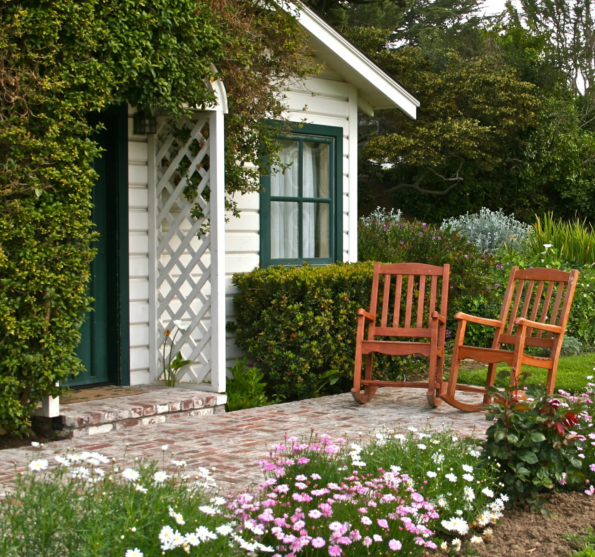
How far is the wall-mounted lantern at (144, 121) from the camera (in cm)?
645.3
